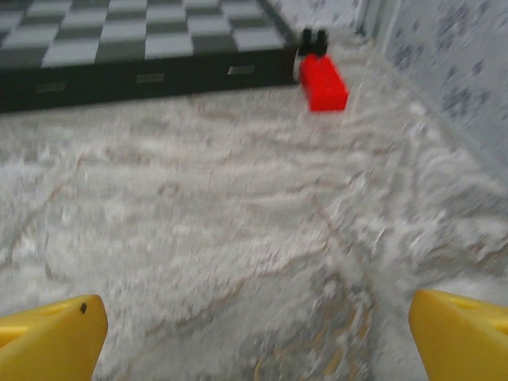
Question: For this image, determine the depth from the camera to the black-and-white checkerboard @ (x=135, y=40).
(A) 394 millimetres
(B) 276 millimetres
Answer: (B)

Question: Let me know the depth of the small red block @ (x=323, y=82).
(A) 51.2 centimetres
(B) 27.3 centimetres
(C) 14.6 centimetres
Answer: (B)

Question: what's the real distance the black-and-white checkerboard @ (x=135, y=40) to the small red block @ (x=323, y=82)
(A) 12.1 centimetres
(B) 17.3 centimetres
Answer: (B)

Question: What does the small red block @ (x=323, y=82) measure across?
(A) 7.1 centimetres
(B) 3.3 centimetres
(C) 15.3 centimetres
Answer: (B)

